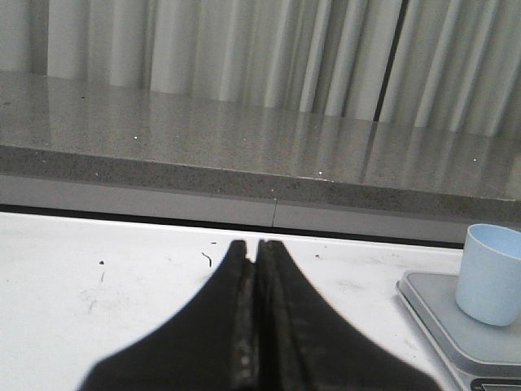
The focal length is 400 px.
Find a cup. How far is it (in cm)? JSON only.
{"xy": [489, 280], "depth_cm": 38.4}
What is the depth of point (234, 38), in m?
1.07
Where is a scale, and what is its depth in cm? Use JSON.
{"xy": [480, 353], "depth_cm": 36.2}
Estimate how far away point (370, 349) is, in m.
0.07
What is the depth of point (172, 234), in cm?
56.3
